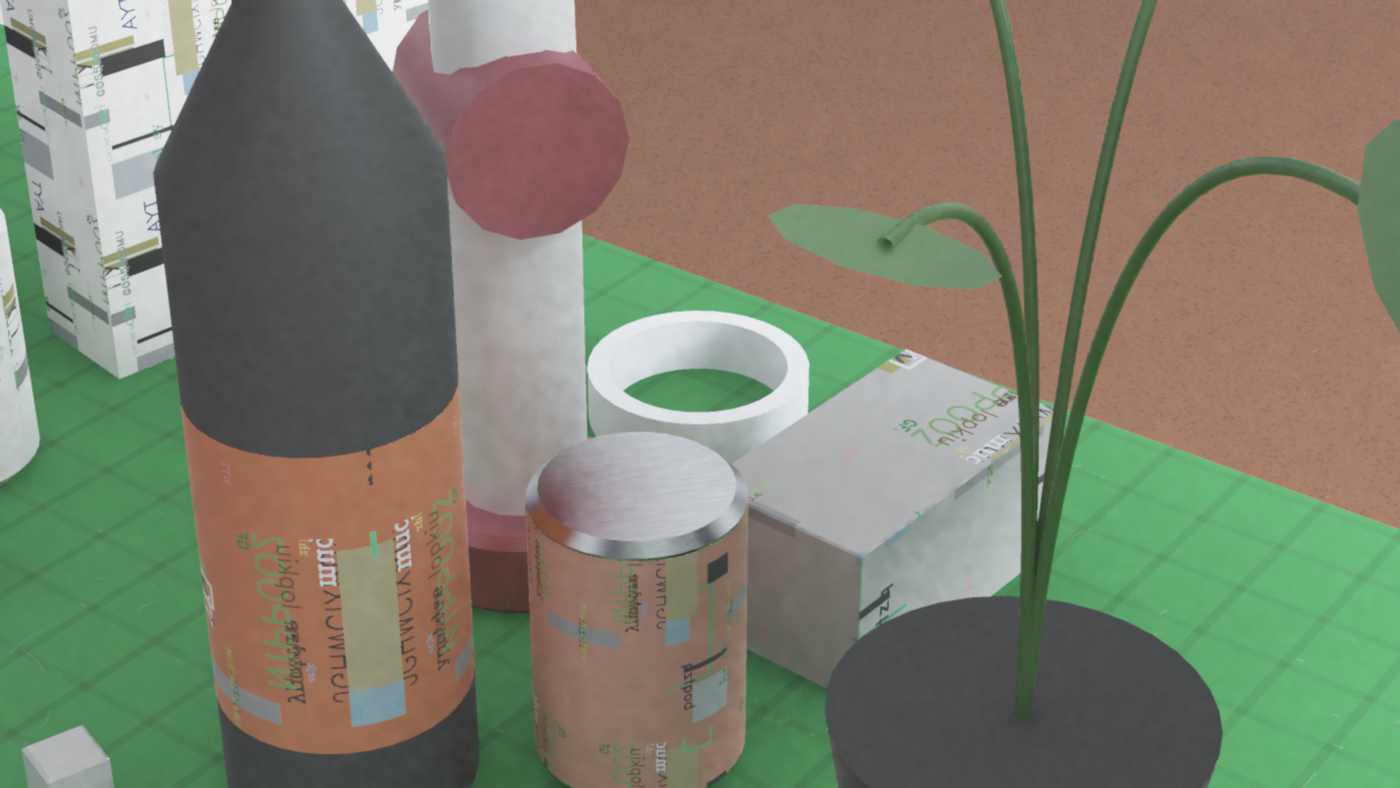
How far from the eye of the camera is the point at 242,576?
80.7 centimetres

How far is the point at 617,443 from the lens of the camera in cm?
86.8

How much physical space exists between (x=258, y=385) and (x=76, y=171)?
347 mm

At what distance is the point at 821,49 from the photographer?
9.948 feet

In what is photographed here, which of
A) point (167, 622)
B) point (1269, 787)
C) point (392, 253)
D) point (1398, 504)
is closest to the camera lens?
point (392, 253)

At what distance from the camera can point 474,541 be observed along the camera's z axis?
0.954 m

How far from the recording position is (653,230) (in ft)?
8.651

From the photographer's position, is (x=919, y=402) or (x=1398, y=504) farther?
(x=1398, y=504)

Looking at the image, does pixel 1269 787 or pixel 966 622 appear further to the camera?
pixel 1269 787

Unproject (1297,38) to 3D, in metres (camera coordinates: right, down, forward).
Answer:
(0.716, -0.426, 3.062)

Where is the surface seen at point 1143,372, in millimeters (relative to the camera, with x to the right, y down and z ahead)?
(415, -20, 2394)

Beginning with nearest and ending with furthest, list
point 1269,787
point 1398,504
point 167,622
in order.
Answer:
1. point 1269,787
2. point 167,622
3. point 1398,504

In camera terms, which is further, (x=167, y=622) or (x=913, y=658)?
(x=167, y=622)

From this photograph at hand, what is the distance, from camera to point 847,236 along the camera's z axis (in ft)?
1.825

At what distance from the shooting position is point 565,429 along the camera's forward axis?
954mm

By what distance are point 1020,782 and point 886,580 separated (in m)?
0.191

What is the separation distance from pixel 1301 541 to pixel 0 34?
80.7cm

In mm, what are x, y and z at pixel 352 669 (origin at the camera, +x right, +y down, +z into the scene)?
(-111, 88, 820)

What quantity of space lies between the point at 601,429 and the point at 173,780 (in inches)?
10.27

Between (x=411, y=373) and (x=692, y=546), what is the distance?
4.35 inches

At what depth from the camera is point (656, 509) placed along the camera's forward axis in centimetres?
83.4

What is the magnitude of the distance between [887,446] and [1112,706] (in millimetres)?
215

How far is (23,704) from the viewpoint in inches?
36.32
